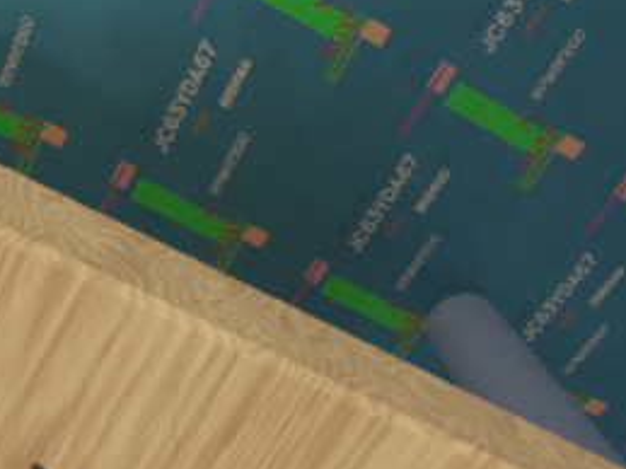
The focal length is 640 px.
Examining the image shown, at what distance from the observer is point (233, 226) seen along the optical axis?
76.0 centimetres

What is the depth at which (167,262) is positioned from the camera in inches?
5.19

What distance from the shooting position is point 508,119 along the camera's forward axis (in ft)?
2.497

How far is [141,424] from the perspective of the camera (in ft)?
0.400

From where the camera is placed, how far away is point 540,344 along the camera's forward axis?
2.867ft

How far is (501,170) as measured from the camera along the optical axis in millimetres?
781
